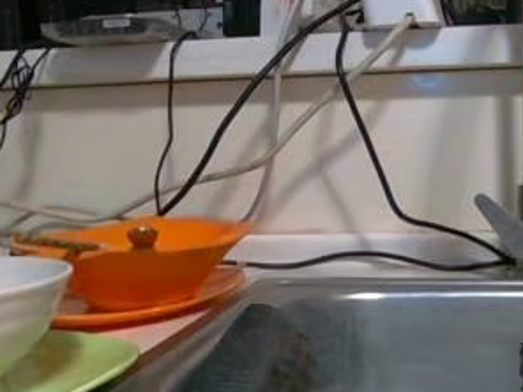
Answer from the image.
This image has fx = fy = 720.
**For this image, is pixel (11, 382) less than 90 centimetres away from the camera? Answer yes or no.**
yes

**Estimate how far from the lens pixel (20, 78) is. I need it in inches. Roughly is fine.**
32 inches

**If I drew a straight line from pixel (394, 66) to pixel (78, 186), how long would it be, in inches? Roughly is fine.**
15 inches

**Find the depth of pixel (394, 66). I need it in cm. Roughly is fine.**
70 centimetres

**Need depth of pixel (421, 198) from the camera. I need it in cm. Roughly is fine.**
73 centimetres

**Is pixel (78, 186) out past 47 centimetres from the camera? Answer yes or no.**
yes

